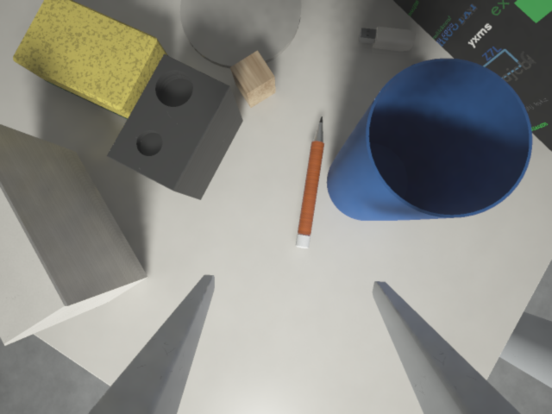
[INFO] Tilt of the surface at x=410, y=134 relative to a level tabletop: 89°
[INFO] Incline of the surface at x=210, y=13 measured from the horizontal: 0°
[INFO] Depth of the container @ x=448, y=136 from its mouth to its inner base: 10 centimeters
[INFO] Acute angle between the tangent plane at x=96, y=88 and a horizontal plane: 0°
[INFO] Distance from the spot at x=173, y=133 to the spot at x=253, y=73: 8 centimeters
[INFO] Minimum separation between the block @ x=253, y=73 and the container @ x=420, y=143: 7 centimeters
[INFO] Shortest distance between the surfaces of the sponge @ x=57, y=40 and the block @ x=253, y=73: 5 centimeters
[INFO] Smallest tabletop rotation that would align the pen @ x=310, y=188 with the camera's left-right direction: 81°
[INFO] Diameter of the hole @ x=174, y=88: 2 centimeters
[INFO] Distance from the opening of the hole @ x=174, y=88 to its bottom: 1 centimeter
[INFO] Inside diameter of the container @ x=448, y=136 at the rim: 6 centimeters
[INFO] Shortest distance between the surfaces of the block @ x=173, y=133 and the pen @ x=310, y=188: 6 centimeters
